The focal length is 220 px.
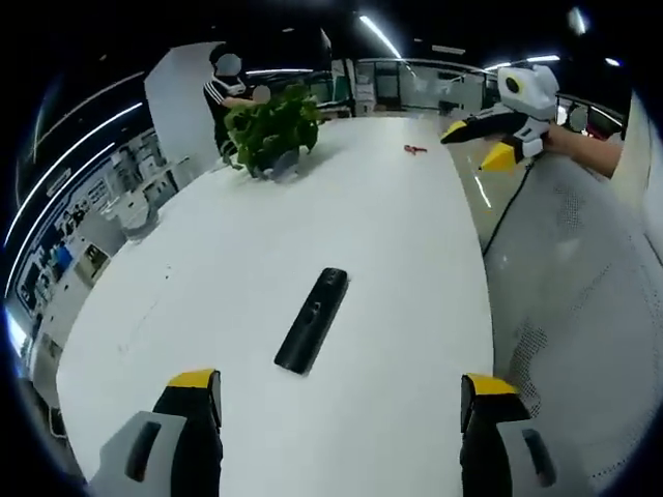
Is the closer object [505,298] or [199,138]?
[505,298]

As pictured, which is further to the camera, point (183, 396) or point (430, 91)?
point (430, 91)

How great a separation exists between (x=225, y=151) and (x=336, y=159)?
400mm

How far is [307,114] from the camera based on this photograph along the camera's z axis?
22.99 inches

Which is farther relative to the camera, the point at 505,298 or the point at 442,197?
the point at 442,197

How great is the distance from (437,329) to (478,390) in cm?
18.0

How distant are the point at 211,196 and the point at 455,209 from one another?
73.9 cm

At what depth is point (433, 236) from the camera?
0.35 meters

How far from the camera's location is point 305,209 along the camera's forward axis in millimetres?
460

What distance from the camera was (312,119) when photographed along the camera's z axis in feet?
1.97

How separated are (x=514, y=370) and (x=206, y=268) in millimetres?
532

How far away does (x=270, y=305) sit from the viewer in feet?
0.97

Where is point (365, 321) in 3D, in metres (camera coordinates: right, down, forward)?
(0.028, 0.067, 0.263)

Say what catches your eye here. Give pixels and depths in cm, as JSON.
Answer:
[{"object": "white counter", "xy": [394, 238], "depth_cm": 36.0}, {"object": "black remote", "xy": [312, 333], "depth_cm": 24.5}]

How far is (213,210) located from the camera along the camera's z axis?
1.799 feet

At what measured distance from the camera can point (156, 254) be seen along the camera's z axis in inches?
17.86

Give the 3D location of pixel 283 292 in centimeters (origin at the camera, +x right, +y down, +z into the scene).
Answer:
(-8.6, 3.8, 31.1)

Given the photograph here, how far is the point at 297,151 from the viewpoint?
1.832 ft
